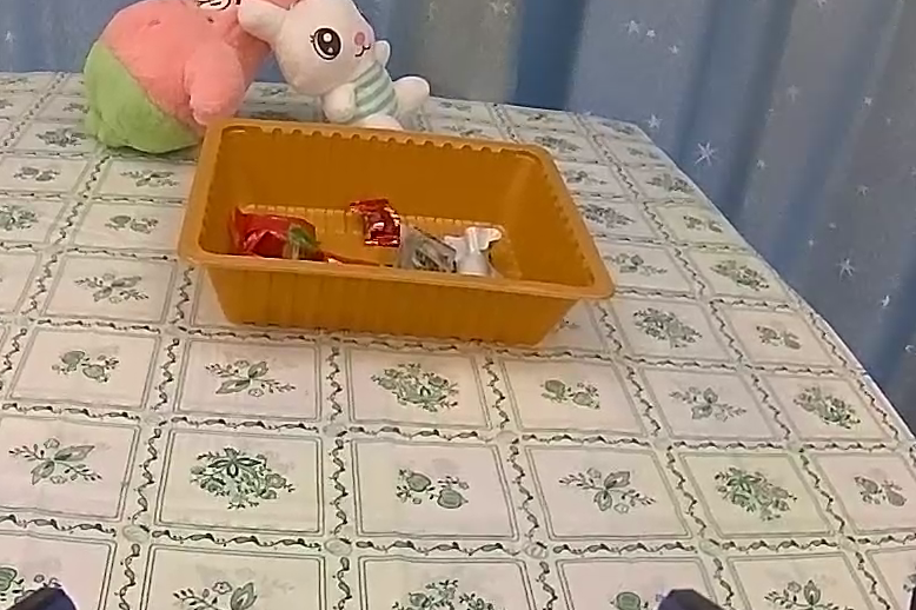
(1) Mirror this picture across its horizontal midline: is the red crinkled packet located at [264, 231] now left or right of centre?
Solution: Left
(2) Suppose the white rabbit plush is dragged straight away from the pink-and-green plush toy. Which way does it move in the camera's view, left or right?
Solution: Right
(3) Suppose someone pokes the pink-and-green plush toy so it slides left in the picture; does it go toward the centre or away from the centre of the frame?
Solution: Away from the centre
